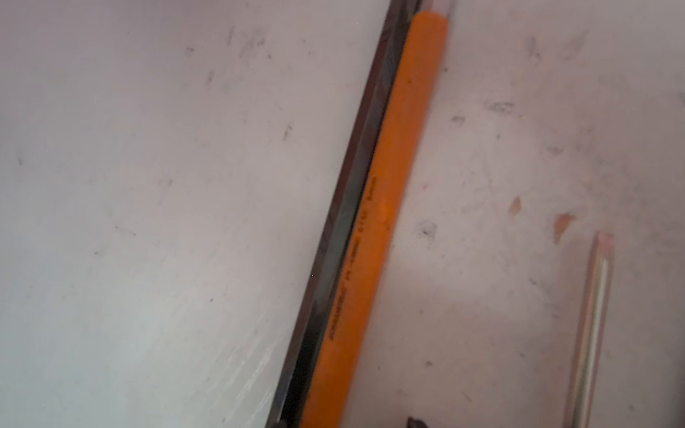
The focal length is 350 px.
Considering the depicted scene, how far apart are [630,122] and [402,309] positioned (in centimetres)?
7.6

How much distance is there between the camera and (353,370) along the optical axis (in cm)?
9.7

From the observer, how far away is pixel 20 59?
14.8cm

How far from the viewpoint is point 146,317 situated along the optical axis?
11.9 centimetres

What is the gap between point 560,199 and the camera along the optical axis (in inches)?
3.71

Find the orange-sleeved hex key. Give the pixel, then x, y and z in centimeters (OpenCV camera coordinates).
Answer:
(364, 234), at (0.6, 0.6, 9.6)

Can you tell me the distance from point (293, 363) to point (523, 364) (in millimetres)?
64

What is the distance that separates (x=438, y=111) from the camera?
0.346ft

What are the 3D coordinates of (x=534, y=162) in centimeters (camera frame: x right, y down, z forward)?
(5.3, -1.3, 9.7)

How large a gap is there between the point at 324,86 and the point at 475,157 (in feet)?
0.17

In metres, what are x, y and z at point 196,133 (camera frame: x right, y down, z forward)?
(-0.051, -0.026, 0.124)

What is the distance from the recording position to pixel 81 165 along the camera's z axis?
0.439 ft

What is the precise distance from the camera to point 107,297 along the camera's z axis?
12.3cm

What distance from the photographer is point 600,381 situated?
86 millimetres

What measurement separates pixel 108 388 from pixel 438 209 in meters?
0.13

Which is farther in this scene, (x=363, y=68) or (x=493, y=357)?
(x=363, y=68)

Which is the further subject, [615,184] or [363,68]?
[363,68]
